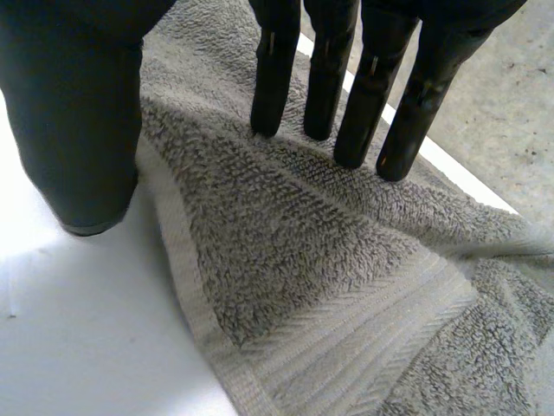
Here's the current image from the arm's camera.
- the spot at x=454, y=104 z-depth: 22.1 inches.
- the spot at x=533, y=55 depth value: 19.3 inches.
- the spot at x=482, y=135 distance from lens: 21.4 inches.
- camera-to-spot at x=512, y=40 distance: 19.8 inches.
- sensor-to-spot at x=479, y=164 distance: 21.7 inches.
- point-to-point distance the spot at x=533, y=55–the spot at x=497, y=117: 3.7 inches.
